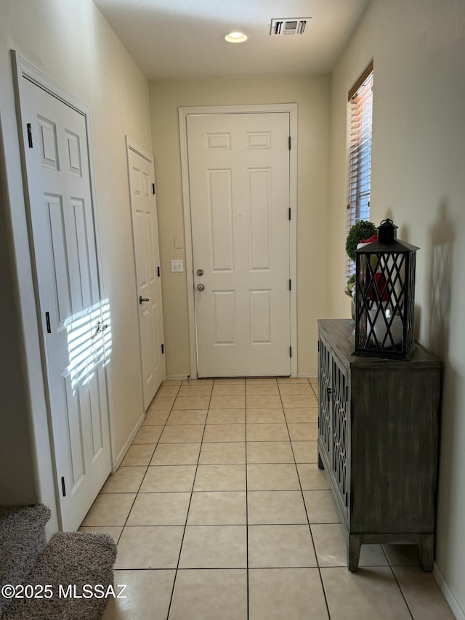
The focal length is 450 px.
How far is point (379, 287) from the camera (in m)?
1.79
